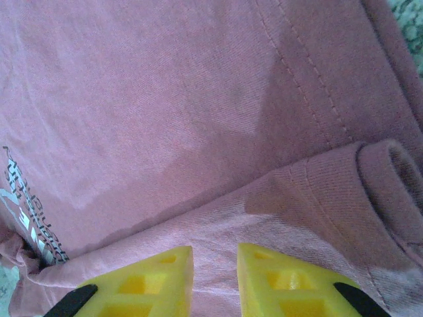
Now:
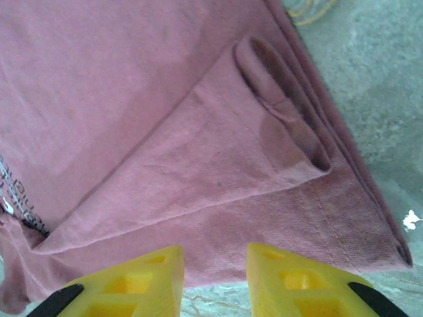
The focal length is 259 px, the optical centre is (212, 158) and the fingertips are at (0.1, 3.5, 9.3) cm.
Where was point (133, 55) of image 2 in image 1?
[188, 109]
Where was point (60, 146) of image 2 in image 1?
[85, 179]
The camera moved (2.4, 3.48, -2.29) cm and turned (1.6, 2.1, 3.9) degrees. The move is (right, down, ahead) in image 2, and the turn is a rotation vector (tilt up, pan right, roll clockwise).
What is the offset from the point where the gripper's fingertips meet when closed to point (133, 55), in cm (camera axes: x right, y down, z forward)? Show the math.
Same point in image 1: (188, 109)
Lens distortion: small
Without the rotation = (188, 109) rotated by (-1.6, -2.1, -3.9) degrees = (175, 118)
Shift in y = 118 − 55 = 63 px
Pixels from centre = 118 − 158 = -40 px
Depth = (focal length × move down − pixels from centre × move ahead) / shift = (259 × 3.48 − (-40) × (-2.29)) / 63 = (901.32 − 91.6) / 63 = 809.72 / 63 = 12.9 cm
Right of the camera = (x − centre x) × depth / focal length = (133 − 212) × 12.9 / 259 = -3.9 cm
Down from the camera = (y − centre y) × depth / focal length = (55 − 158) × 12.9 / 259 = -5.1 cm
From the fingertips = (right, down, depth) − fingertips = (-3.9, -5.1, 12.9) − (0.1, 3.5, 9.3) = (-4.0, -8.6, 3.6) cm
Would closing now pinch that exact spot? no
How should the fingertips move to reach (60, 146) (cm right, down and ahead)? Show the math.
Same point in image 1: (85, 179)
Lens distortion: small
Without the rotation = (85, 179) rotated by (-1.6, -2.1, -3.9) degrees = (75, 196)
Shift in y = 196 − 146 = 50 px
Pixels from centre = 196 − 158 = 38 px
Depth = (focal length × move down − pixels from centre × move ahead) / shift = (259 × 3.48 − 38 × (-2.29)) / 50 = (901.32 − (-87.02)) / 50 = 988.34 / 50 = 19.8 cm
Right of the camera = (x − centre x) × depth / focal length = (60 − 212) × 19.8 / 259 = -11.6 cm
Down from the camera = (y − centre y) × depth / focal length = (146 − 158) × 19.8 / 259 = -0.9 cm
From the fingertips = (right, down, depth) − fingertips = (-11.6, -0.9, 19.8) − (0.1, 3.5, 9.3) = (-11.7, -4.4, 10.5) cm
Would closing now pinch that exact spot? no
